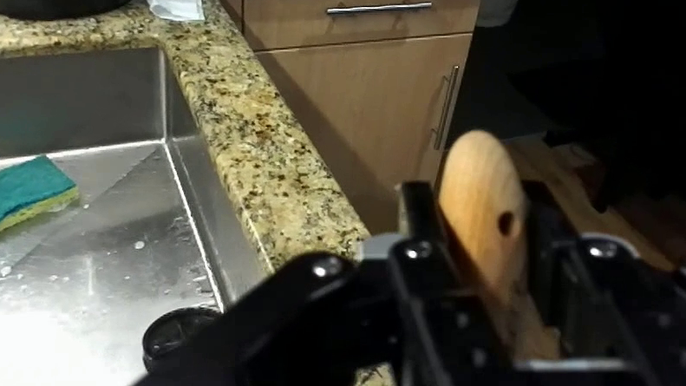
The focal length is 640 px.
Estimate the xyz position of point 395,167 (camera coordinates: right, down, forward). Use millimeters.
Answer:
(115, -56, 1399)

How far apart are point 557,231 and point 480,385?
0.065m

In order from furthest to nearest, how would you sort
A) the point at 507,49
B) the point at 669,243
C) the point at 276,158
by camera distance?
the point at 507,49
the point at 669,243
the point at 276,158

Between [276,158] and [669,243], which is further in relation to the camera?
[669,243]

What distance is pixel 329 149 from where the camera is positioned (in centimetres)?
128.2

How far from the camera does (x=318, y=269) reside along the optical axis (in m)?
0.120

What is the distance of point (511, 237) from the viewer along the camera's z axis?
0.490ft

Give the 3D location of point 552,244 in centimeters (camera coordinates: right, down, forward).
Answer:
(4.5, 1.1, 13.6)

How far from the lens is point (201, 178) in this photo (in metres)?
0.656

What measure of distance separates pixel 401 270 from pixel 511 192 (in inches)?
1.71

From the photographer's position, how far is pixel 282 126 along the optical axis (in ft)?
2.027

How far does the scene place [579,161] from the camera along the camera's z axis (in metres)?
2.155

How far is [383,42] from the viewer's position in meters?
1.155

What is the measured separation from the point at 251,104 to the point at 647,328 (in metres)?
0.575

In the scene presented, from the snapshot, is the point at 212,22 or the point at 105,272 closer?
the point at 105,272

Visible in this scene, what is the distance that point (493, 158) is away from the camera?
15.5 centimetres

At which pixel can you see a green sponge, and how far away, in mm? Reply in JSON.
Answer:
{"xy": [12, 192], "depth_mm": 703}

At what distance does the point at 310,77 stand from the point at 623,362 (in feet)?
3.557
